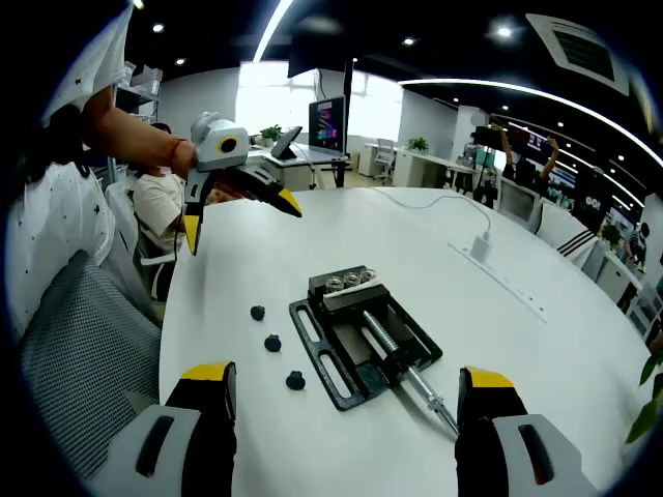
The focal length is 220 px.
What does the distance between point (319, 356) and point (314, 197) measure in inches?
21.18

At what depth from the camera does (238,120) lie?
120.35 inches

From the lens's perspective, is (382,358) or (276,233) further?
(276,233)

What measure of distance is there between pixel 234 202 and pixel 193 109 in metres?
3.919

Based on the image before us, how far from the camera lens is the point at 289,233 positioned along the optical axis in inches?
17.49

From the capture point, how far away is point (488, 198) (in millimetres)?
3029

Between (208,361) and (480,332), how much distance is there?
347 millimetres

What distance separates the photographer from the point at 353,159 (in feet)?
13.741

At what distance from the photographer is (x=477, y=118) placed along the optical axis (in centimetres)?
330.4

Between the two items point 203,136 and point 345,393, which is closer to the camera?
point 345,393

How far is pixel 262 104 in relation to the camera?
10.047ft

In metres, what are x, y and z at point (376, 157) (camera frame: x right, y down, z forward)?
(0.653, -1.925, 3.662)

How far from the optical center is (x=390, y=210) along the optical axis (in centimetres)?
61.3

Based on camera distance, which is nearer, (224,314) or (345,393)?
(345,393)

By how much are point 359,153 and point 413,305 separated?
14.327 ft

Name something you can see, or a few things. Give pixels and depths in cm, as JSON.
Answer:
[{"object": "vials", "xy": [347, 281], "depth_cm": 25.2}]

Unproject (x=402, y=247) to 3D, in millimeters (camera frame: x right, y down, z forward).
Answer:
(125, -31, 433)

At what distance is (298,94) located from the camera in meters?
3.224
